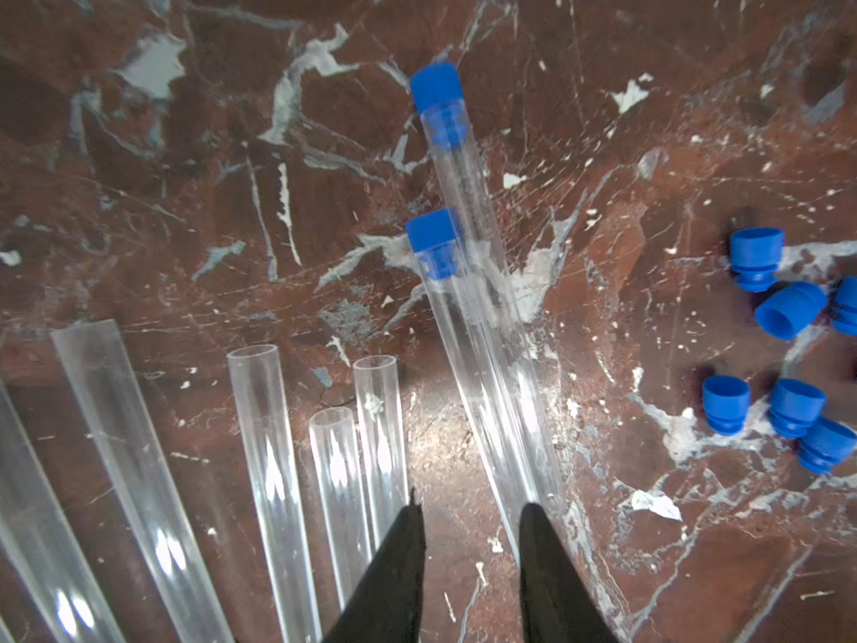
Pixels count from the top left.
For the fingertips to be even with the blue stopper at pixel (791, 309), the arm must advance 2 inches.
For the fingertips to be even with the test tube at pixel (256, 376), the arm must advance 2 inches.
You point straight at the blue stopper at pixel (791, 309) after moving 5 inches right and 1 inch up.
The off-center distance of the test tube at pixel (256, 376) from the gripper centerline is 3 inches left.
